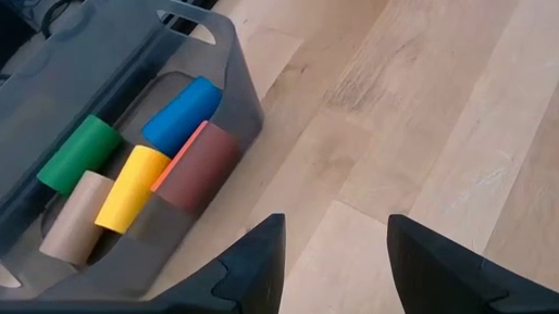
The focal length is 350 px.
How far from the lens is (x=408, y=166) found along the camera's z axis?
22.9cm

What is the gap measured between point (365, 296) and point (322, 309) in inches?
1.06

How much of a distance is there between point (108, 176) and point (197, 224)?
94mm

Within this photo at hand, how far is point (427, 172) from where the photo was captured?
0.224 meters

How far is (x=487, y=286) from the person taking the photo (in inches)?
2.35

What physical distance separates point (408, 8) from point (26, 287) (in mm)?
366

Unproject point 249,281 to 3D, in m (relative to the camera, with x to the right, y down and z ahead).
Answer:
(-0.006, 0.024, 0.066)

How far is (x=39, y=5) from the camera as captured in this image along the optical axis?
7.456 feet

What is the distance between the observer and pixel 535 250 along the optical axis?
18.6cm

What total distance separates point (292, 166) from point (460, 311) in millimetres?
194

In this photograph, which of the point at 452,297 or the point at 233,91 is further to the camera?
the point at 233,91

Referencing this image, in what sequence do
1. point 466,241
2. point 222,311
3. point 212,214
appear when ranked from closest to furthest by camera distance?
point 222,311, point 466,241, point 212,214

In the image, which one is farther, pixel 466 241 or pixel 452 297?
pixel 466 241

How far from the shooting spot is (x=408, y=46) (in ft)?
0.899

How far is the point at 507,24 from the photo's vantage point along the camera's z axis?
0.259 m

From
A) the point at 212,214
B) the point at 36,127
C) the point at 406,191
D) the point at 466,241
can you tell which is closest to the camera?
the point at 466,241

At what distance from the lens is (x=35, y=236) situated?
285 millimetres

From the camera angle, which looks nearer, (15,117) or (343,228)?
(343,228)

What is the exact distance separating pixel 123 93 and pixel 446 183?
10.65 inches

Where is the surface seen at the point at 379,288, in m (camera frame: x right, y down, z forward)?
(0.058, 0.077, 0.200)

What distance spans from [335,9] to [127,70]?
0.619ft

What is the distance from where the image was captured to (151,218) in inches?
8.40

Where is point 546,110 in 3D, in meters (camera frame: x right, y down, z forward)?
(0.176, -0.031, 0.220)
